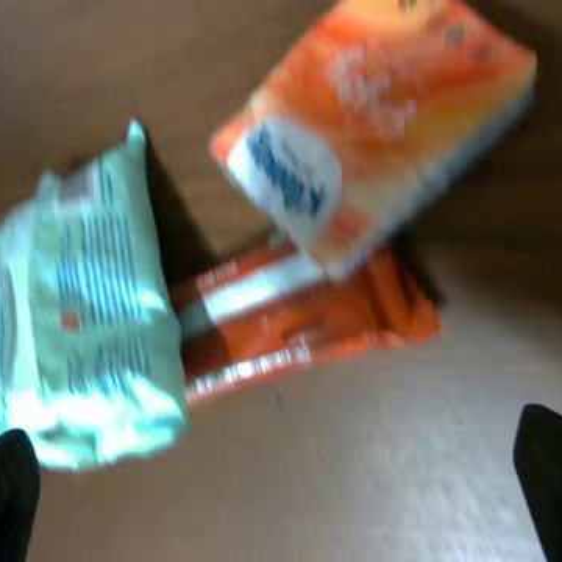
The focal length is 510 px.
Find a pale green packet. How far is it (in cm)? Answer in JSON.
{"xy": [85, 369], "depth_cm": 15.2}
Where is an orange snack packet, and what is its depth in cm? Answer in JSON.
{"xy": [394, 92], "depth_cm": 12.6}
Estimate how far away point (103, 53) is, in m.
0.22
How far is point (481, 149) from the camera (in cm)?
13.5
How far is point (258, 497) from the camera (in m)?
0.18
